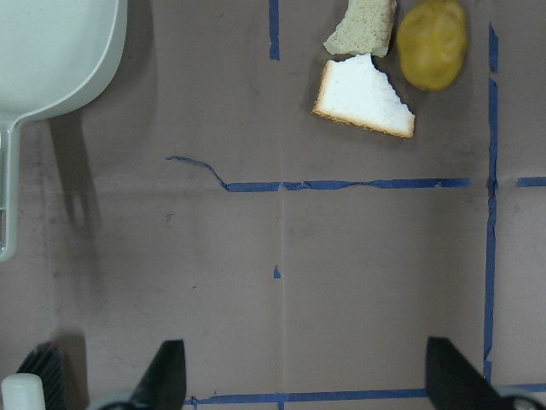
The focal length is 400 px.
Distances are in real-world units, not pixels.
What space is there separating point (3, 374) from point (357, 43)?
0.527 metres

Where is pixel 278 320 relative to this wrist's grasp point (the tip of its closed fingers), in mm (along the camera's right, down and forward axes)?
(-8, 72, 284)

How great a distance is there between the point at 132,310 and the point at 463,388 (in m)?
0.392

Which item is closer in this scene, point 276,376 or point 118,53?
point 118,53

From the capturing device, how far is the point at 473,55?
1.402 feet

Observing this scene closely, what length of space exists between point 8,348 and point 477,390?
49.4cm

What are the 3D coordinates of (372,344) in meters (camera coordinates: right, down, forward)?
(0.110, 0.158, 0.449)

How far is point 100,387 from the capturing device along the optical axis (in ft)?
1.459

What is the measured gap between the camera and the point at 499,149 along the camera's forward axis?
17.16 inches

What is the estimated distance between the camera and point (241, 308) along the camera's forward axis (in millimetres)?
442

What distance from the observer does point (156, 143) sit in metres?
0.427

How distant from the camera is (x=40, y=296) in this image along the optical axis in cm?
43.5

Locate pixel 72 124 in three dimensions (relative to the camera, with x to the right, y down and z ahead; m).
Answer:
(-0.215, -0.086, 0.423)

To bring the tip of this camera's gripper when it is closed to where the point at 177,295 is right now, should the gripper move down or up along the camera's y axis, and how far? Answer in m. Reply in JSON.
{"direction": "down", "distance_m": 0.042}

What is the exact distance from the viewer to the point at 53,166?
1.397 feet

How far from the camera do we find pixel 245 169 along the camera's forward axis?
1.414ft

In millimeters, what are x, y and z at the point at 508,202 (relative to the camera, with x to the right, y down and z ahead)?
(259, -3, 440)

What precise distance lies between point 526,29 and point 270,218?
0.345 metres

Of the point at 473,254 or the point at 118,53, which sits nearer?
the point at 118,53

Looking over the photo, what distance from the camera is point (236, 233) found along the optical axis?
43.6 cm

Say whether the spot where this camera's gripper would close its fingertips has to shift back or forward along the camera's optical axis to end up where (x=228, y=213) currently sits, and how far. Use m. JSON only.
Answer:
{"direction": "forward", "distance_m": 0.274}

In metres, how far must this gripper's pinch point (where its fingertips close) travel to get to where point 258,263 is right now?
0.281

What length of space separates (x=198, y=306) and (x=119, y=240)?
0.370 feet

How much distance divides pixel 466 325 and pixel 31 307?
0.487m
